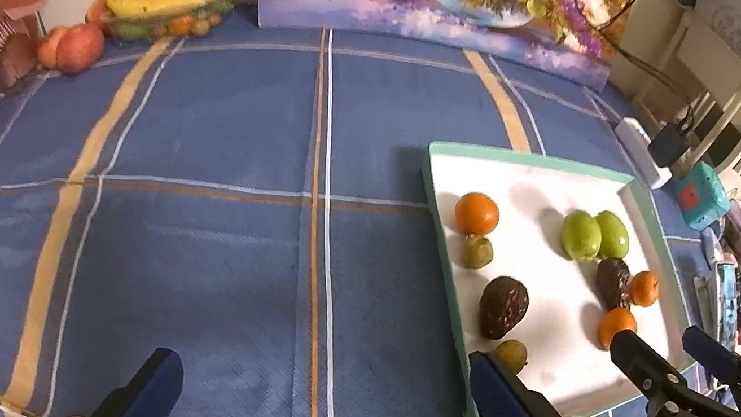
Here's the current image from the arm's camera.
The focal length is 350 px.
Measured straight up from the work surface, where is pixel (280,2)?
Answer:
Approx. 3.4 centimetres
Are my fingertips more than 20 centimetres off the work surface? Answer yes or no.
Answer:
No
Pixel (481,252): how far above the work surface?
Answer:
Approx. 1.8 centimetres
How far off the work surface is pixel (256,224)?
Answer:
Approx. 0.0 centimetres
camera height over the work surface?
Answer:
Approx. 21.1 centimetres
